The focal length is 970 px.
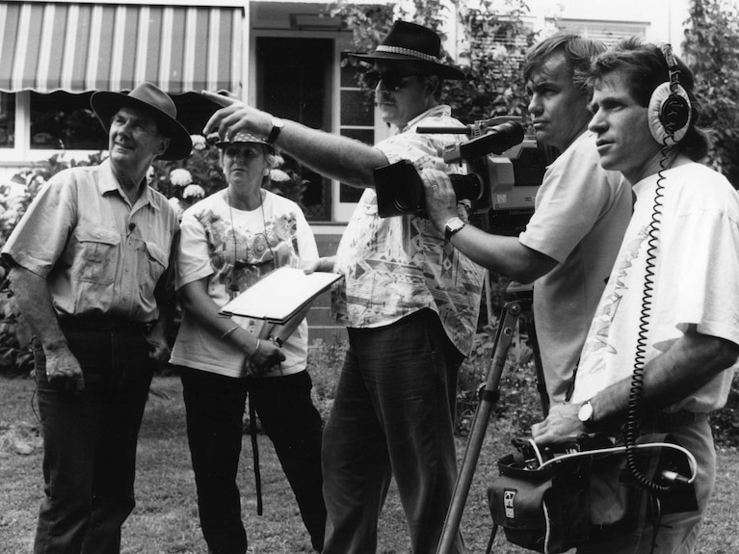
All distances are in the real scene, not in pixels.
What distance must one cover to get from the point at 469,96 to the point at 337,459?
7.91 m

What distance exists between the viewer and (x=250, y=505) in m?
5.51

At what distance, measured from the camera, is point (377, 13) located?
35.2 ft

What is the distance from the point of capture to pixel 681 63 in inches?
85.0

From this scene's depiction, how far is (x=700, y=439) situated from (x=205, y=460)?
102 inches

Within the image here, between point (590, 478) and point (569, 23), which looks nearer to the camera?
point (590, 478)

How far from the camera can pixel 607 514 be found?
2.00 m

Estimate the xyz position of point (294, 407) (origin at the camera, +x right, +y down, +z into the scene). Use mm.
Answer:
(-336, 581, 4335)

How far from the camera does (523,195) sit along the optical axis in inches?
109

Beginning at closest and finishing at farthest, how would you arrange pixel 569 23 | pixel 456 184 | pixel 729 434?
pixel 456 184 → pixel 729 434 → pixel 569 23

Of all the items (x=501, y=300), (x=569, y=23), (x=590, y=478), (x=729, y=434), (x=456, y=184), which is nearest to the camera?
(x=590, y=478)

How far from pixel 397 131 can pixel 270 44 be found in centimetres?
870

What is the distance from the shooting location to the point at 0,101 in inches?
444

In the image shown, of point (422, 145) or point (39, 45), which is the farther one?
point (39, 45)

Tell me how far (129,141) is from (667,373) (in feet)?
9.11

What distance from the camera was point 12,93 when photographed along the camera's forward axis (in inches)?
447

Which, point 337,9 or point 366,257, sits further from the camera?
point 337,9

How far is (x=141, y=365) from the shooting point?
12.9 ft

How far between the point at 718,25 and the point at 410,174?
31.4ft

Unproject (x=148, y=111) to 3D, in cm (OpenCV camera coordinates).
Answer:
(-93, -70, 410)

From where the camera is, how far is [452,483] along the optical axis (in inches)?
125

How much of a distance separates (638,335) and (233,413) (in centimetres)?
257

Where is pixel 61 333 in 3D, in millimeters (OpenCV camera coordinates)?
(-1169, 216, 3686)
